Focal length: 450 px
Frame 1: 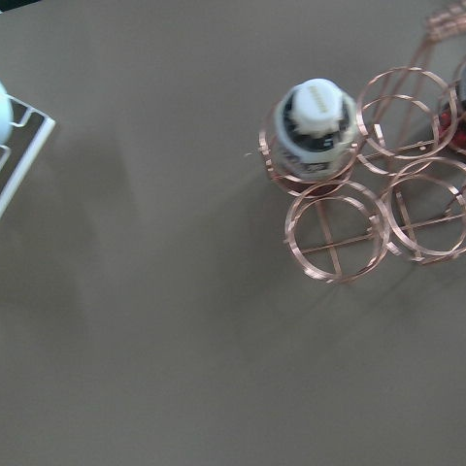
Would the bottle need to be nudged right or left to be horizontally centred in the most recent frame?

left

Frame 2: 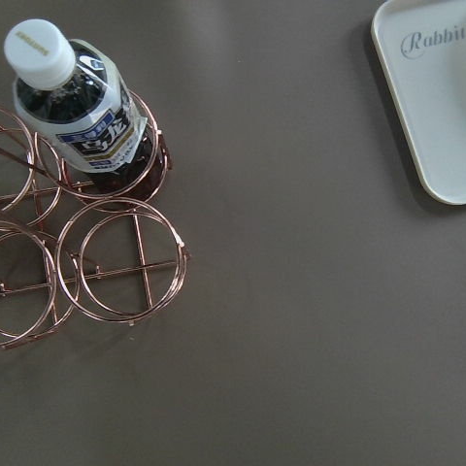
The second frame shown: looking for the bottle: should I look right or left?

left

